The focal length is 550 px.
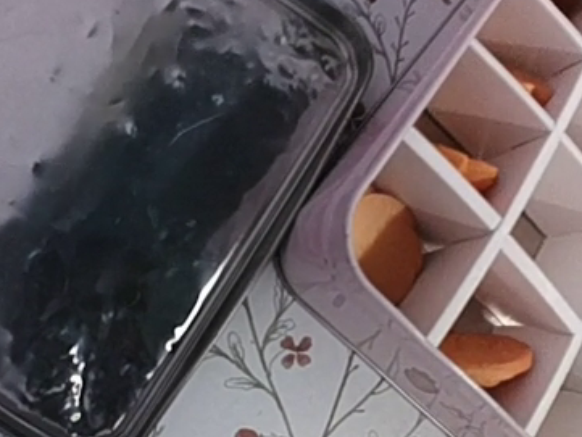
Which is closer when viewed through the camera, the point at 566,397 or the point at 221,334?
the point at 221,334

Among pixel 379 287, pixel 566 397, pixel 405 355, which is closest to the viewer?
pixel 405 355

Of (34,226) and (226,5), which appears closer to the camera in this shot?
(34,226)

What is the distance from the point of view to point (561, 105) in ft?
0.573

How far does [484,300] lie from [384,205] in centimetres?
5.8

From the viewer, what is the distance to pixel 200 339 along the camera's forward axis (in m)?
0.169

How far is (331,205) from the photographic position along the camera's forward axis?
143mm

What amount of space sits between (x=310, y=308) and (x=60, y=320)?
8.2 centimetres

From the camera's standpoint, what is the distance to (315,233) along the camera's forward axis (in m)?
0.148

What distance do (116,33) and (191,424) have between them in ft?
0.444

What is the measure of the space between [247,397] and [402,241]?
0.072m

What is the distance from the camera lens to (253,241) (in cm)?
18.0

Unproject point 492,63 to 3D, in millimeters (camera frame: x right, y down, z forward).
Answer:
(64, -49, 163)

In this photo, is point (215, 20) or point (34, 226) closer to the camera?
point (34, 226)

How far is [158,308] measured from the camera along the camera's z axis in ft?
0.548

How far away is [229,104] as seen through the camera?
0.185m

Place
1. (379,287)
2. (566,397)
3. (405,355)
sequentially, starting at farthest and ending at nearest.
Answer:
(566,397) > (379,287) > (405,355)

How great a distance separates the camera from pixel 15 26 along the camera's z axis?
0.167 m

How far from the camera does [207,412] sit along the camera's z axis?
0.169 m

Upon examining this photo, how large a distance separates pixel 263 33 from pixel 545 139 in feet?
0.343

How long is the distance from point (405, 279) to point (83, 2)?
0.146 m

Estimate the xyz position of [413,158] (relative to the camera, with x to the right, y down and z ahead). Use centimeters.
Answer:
(3.5, -1.7, 15.3)

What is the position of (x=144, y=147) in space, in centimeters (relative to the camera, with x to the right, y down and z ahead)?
(-4.7, -2.4, 17.3)
